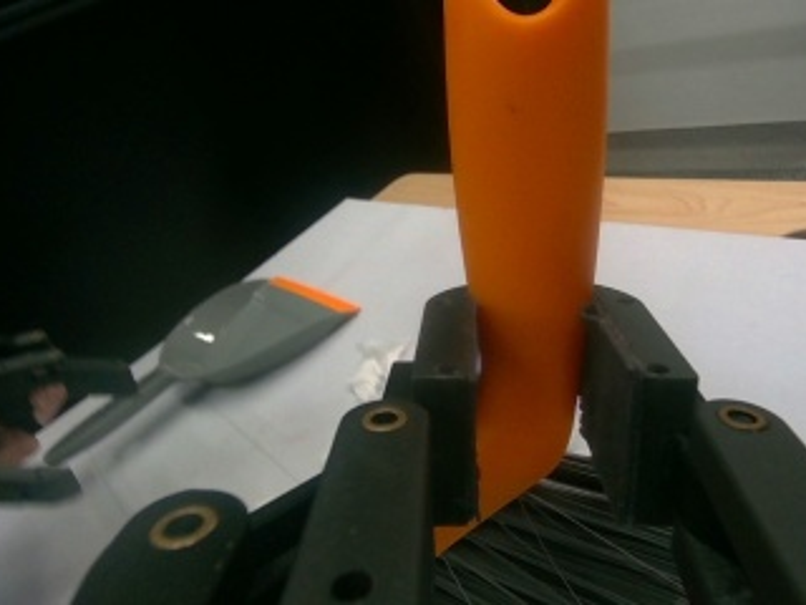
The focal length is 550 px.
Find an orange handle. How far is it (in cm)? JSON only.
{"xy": [527, 59], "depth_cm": 7.6}
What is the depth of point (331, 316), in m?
0.503
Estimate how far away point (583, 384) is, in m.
0.102
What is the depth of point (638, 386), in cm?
7.4
